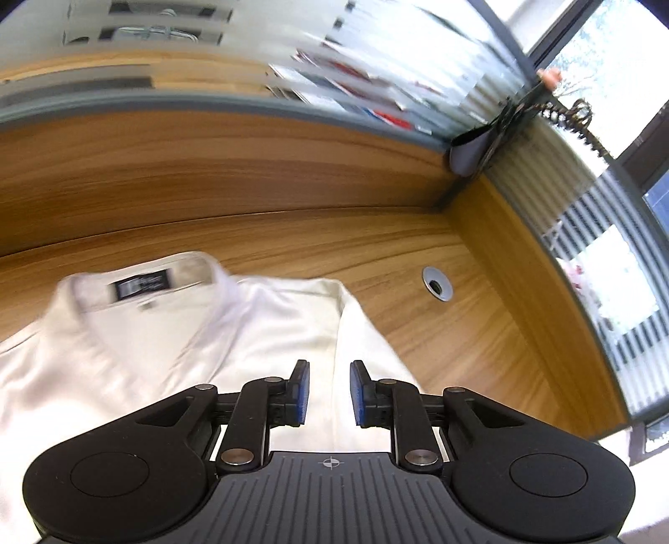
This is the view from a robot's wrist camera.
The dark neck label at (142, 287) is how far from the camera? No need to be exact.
Approx. 9 inches
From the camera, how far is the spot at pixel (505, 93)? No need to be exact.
Approx. 13 inches
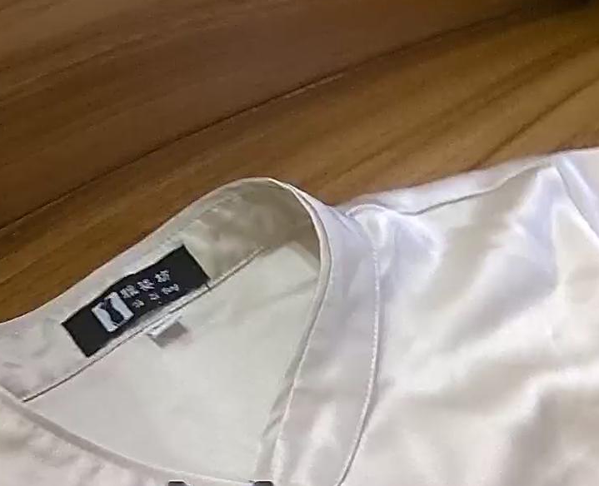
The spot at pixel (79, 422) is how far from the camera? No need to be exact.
Approx. 7 inches
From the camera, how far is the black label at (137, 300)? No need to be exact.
Approx. 8 inches
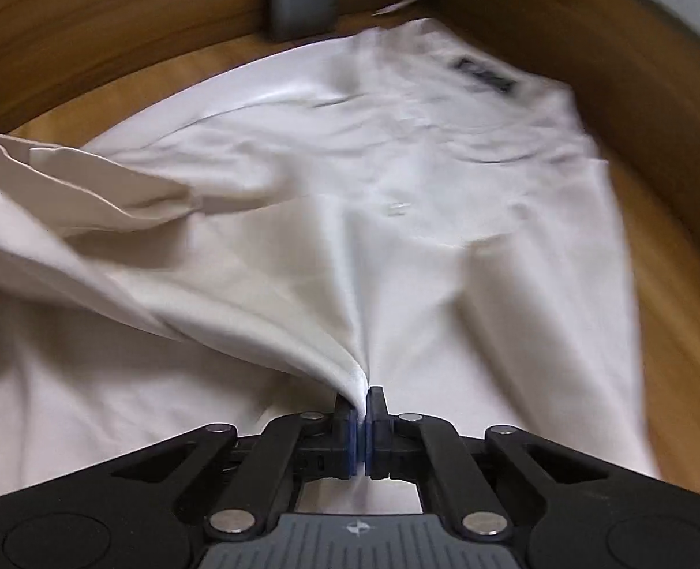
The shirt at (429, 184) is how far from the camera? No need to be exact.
Approx. 9 inches
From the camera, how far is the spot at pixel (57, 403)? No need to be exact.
Approx. 6 inches
